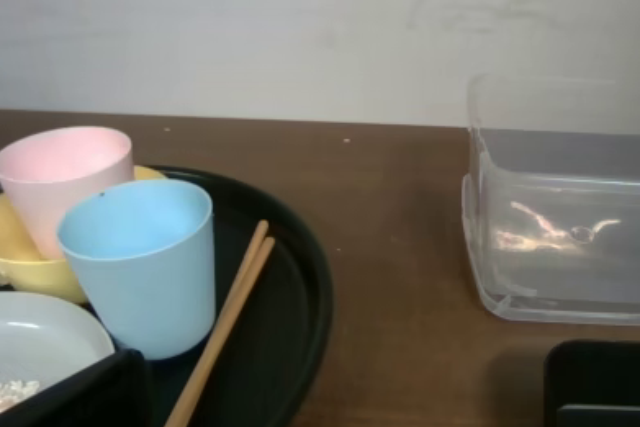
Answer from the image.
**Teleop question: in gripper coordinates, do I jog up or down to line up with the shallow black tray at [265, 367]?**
You'd move down.

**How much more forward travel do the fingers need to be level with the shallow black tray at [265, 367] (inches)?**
Looks like 6.2 inches.

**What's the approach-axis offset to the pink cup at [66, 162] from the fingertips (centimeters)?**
Looks like 25.3 centimeters.

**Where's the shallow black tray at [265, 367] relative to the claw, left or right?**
Hmm, left.

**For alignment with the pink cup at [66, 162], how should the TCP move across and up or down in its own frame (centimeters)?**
You'd move 22.5 centimeters to the left and 6.2 centimeters down.

